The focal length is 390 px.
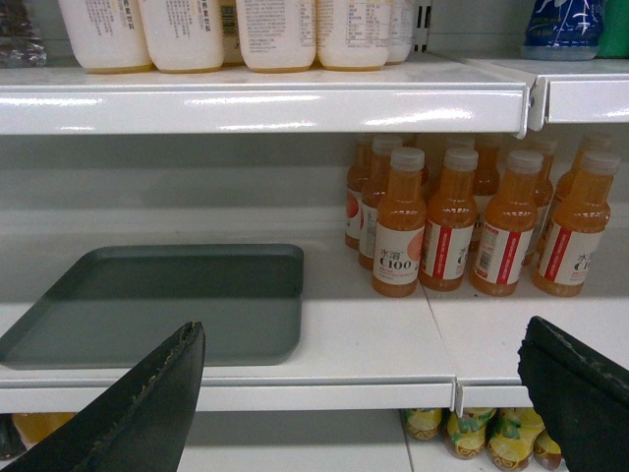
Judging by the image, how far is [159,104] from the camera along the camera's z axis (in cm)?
26.0

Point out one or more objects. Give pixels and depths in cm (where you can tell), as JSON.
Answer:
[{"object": "shelf", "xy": [373, 324], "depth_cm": 48.9}, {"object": "silver tray", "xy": [167, 303]}]

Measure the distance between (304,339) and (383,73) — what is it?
0.30m

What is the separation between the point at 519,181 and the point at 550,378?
45.3cm

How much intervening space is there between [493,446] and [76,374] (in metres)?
0.58

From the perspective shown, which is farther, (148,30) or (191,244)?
(191,244)

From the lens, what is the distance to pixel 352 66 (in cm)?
32.4

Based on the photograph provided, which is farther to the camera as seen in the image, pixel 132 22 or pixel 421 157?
pixel 421 157

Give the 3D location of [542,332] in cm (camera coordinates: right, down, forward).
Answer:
(5.1, 2.1, 9.1)

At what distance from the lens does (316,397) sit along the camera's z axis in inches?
16.19

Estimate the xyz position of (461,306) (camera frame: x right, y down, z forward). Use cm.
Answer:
(18.8, 8.5, 52.6)

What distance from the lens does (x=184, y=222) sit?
0.69m

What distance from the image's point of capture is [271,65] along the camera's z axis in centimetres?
31.8

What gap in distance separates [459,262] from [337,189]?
0.24 m

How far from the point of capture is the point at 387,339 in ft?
1.53

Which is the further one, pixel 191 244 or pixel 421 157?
pixel 191 244

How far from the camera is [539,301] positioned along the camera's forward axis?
0.54m

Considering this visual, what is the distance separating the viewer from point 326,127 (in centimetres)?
26.7
